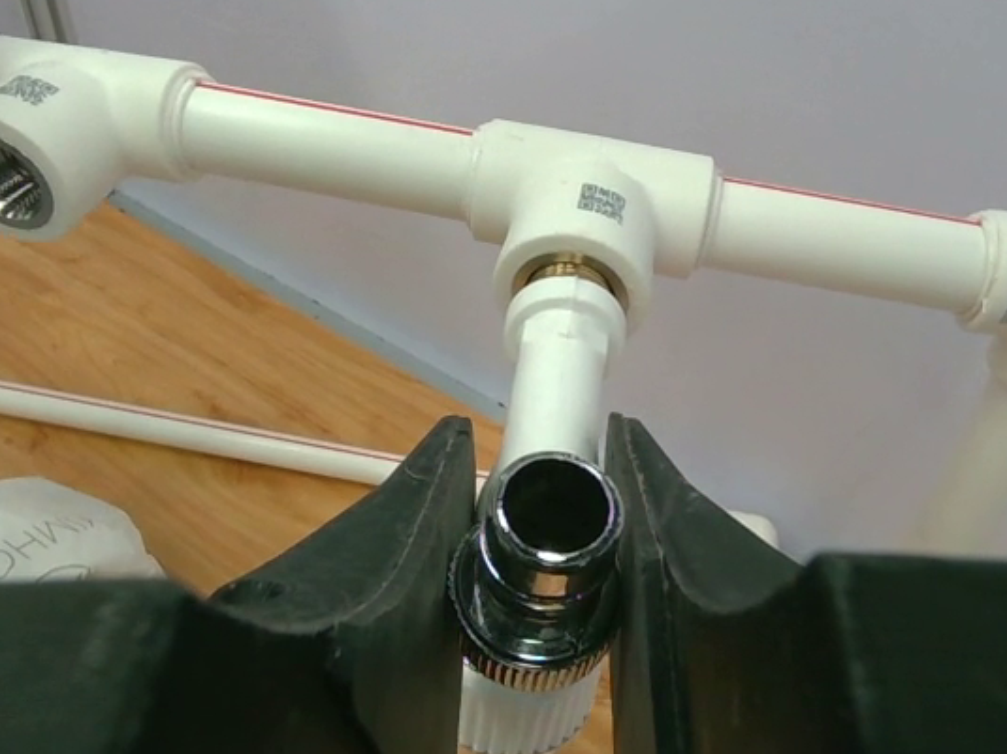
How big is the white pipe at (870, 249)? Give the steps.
Physical size ≈ 7.1 cm
Endpoints: (715, 220), (985, 271)
Size in pixels = √((985 - 715)² + (271 - 220)²) = 275 px
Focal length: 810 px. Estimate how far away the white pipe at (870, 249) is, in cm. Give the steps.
Distance = focal length · physical size / size in pixels = 810 · 7.1 / 275 = 20.9 cm
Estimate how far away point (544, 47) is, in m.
0.52
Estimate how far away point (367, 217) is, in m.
0.70
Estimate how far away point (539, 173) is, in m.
0.20
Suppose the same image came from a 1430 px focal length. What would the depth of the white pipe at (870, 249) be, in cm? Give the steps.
Distance = focal length · physical size / size in pixels = 1430 · 7.1 / 275 = 36.9 cm
